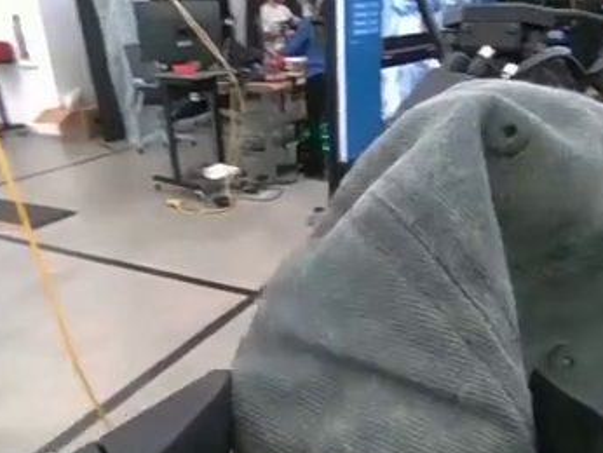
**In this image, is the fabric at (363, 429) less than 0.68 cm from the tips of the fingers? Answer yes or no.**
No.

